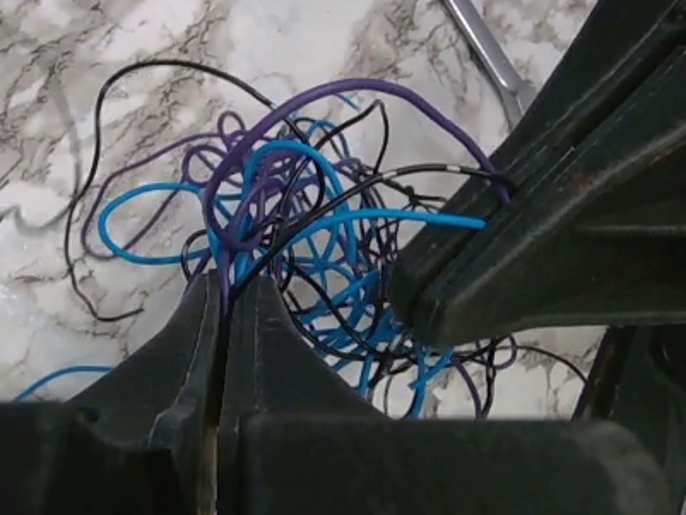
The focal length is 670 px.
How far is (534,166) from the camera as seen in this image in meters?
0.14

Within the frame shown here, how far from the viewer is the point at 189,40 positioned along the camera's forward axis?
0.31 m

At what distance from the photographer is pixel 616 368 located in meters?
0.39

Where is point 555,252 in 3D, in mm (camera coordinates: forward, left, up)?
(142, -43, 1)

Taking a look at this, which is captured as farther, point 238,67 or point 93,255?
point 238,67

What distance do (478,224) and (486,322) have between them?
2.1 centimetres

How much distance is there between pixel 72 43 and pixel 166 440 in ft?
0.85

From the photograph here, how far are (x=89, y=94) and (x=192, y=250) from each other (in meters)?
0.08

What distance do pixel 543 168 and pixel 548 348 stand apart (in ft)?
0.82

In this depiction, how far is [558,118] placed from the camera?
144 mm

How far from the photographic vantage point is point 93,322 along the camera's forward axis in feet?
0.82

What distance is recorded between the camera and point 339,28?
1.173 ft

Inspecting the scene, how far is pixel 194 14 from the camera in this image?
311 mm

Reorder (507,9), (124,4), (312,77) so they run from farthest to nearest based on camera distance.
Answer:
(507,9) > (312,77) > (124,4)

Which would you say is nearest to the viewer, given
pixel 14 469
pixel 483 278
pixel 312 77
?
pixel 14 469

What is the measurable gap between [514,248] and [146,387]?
7.9cm

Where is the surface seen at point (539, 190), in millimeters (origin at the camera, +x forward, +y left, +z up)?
(137, -39, 13)

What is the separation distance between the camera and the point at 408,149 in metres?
0.36

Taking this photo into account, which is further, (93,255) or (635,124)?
(93,255)

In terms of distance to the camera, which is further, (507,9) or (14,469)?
(507,9)

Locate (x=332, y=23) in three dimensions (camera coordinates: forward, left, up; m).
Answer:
(0.356, 0.005, 0.127)

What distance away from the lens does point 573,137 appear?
0.14m

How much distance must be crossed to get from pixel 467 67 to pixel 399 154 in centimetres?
8.9
